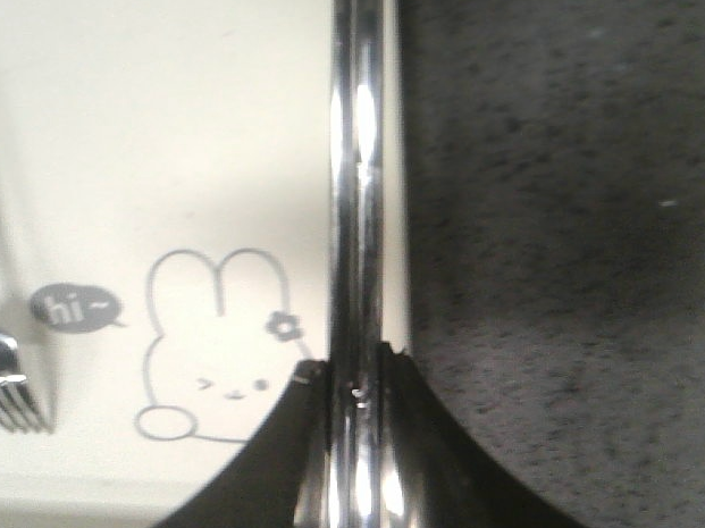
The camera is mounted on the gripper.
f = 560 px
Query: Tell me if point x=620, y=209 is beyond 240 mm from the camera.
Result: no
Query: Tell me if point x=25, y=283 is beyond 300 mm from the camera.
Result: no
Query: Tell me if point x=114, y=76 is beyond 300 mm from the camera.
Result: no
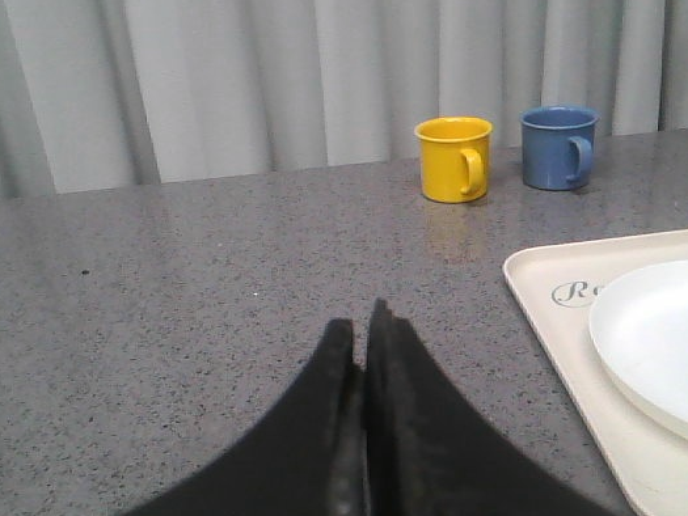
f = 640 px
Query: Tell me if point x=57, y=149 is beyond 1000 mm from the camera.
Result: no
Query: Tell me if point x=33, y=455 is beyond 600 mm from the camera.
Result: no
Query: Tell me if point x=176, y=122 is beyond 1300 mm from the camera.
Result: no
